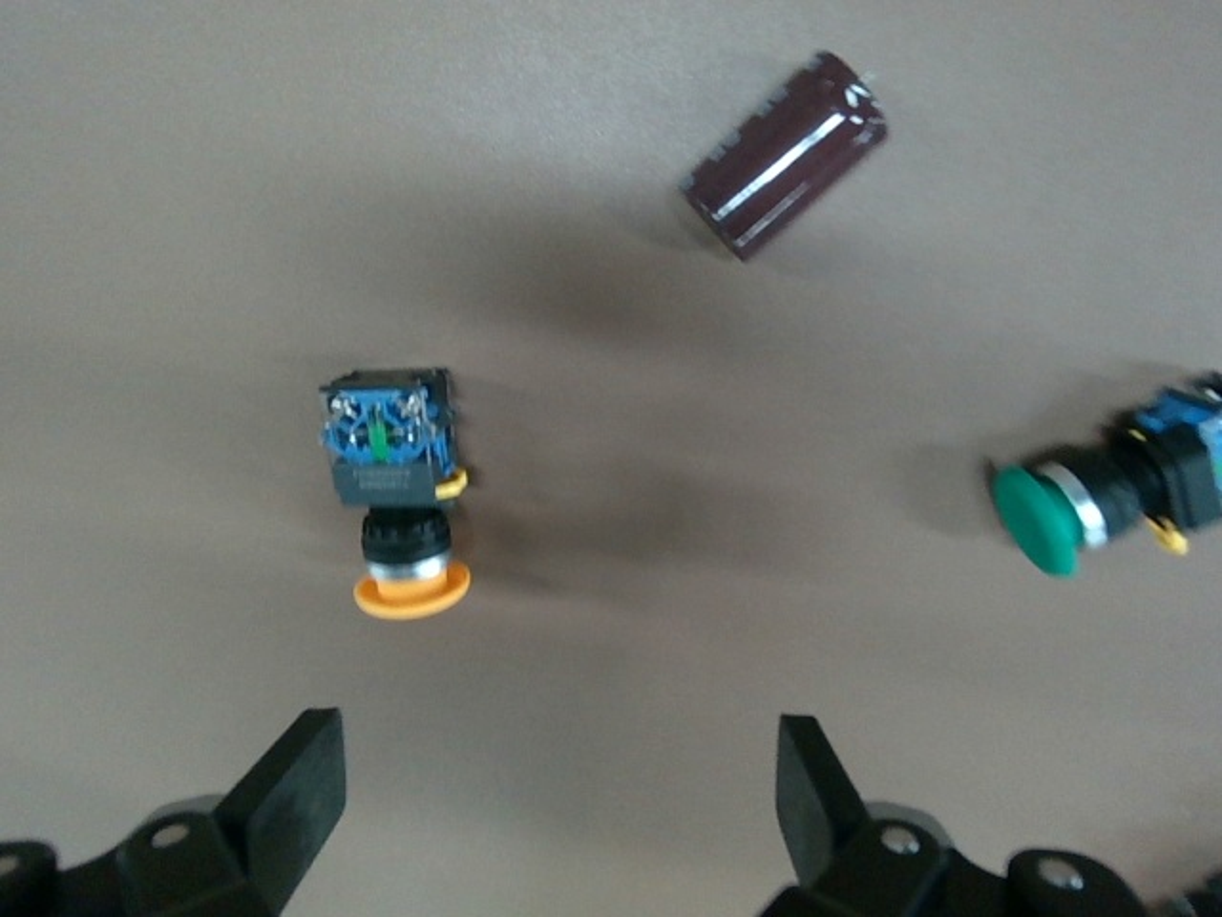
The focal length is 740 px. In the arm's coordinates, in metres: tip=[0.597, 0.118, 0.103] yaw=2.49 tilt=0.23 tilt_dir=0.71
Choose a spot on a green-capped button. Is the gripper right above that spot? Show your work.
Green-capped button: at (1108, 493)
Going straight down, the gripper lands at: (596, 527)
Gap right in the picture ≈ 0.160 m
Gap up in the picture ≈ 0.025 m
Picture right, in the arm's axes = (cos(yaw), sin(yaw)) = (cos(2.49), sin(2.49)) = (-0.795, 0.606)
Picture up, in the arm's axes = (-sin(yaw), cos(yaw)) = (-0.606, -0.795)
Move = gap right × picture right + gap up × picture up = 0.160 × (-0.795, 0.606) + 0.025 × (-0.606, -0.795) = (-0.142, 0.077) m
Goal = tip + move = (0.597, 0.118) + (-0.142, 0.077) = (0.455, 0.195) m
Distance to move = √((-0.142)² + 0.077²) = 0.162 m
Lined up (within 0.02 m)? 0.162 ≥ 0.02, so no
